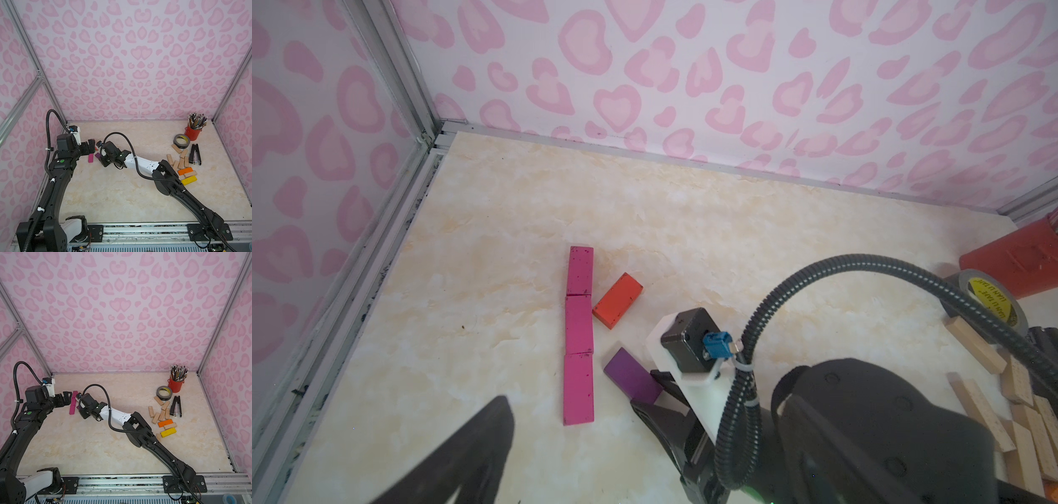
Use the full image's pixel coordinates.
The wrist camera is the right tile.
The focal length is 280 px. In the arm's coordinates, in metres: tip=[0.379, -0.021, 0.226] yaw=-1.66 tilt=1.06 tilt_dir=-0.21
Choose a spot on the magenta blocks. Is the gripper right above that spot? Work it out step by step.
Magenta blocks: pixel (578, 323)
Going straight down, the gripper lands at: (600, 435)
Error right in the image ≈ -0.034 m
Error up in the image ≈ 0.097 m
Image right, in the arm's axes = (cos(yaw), sin(yaw)) = (cos(-1.66), sin(-1.66)) = (-0.089, -0.996)
Image up, in the arm's axes = (-sin(yaw), cos(yaw)) = (0.996, -0.089)
Move = error right × image right + error up × image up = -0.034 × (-0.089, -0.996) + 0.097 × (0.996, -0.089) = (0.100, 0.025) m
Target = tip + move = (0.379, -0.021) + (0.100, 0.025) = (0.479, 0.004) m
Distance to move = √(0.100² + 0.025²) = 0.103 m
Lined up (within 0.02 m)? 0.103 ≥ 0.02, so no
